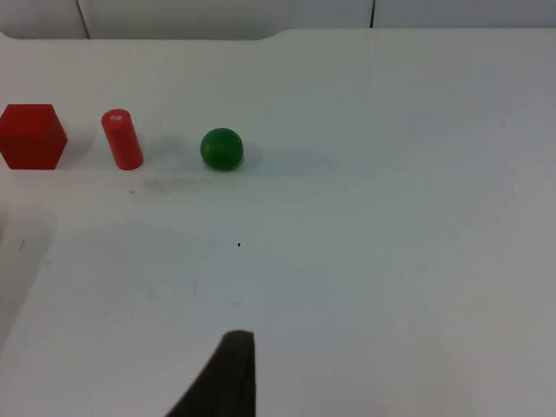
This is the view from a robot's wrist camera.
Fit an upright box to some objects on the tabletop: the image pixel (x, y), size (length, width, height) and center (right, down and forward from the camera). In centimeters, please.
green ball: [221, 148]; [4.2, 2.8, 3.9]; [-5.8, -5.6, 55.0] cm

